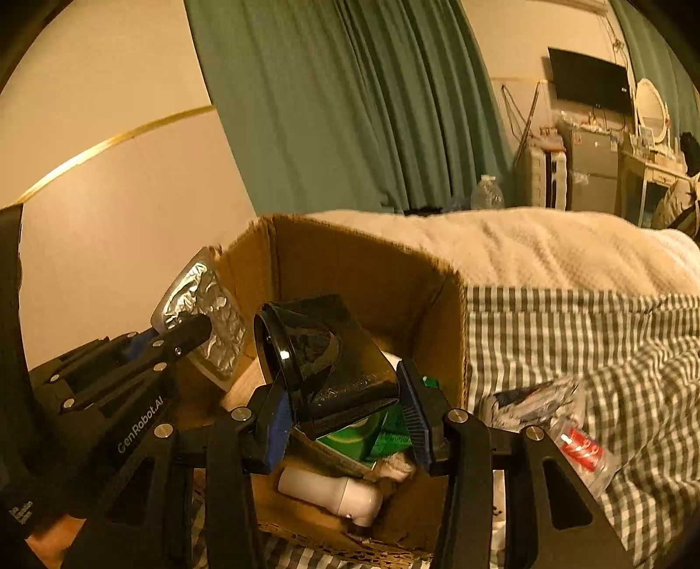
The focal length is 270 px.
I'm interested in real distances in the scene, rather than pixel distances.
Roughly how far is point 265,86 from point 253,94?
0.104m

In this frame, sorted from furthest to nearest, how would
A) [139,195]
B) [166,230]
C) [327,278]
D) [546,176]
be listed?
[546,176]
[166,230]
[139,195]
[327,278]

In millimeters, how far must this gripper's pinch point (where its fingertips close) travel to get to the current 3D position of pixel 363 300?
213

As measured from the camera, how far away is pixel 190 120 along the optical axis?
2.015 feet

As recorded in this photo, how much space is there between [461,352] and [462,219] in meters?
0.422

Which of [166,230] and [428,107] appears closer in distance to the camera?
[166,230]

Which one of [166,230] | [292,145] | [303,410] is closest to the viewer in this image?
[303,410]

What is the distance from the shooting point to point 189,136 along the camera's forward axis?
2.052 ft

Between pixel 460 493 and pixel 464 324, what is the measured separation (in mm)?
188

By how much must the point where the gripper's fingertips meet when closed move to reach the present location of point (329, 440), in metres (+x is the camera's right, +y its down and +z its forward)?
(-0.018, 0.083, 0.068)

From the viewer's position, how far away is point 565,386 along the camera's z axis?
8.28 inches

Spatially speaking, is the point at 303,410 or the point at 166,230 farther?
the point at 166,230

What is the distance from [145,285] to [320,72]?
4.690 ft

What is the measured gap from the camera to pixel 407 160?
82.50 inches

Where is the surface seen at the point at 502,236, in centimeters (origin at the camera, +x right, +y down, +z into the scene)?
(27.7, -10.4, 42.9)

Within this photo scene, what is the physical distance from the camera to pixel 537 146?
124.6cm

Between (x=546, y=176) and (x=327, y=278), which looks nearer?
(x=327, y=278)

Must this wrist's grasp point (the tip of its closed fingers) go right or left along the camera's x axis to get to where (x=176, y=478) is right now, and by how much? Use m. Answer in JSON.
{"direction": "left", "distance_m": 0.048}

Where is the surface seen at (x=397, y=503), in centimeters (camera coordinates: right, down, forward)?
(3.9, 17.3, 17.1)

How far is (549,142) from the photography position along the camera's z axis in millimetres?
1206

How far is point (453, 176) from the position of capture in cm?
201.6

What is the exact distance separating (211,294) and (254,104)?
1.071 metres

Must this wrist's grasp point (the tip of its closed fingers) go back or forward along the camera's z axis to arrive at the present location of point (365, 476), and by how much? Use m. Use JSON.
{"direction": "forward", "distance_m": 0.068}

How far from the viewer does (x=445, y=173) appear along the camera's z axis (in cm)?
203.7

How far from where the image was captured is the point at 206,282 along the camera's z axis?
6.50 inches

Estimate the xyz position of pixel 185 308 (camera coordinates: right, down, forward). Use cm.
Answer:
(-10.4, 1.0, 14.8)

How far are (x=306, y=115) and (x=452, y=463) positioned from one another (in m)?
1.469
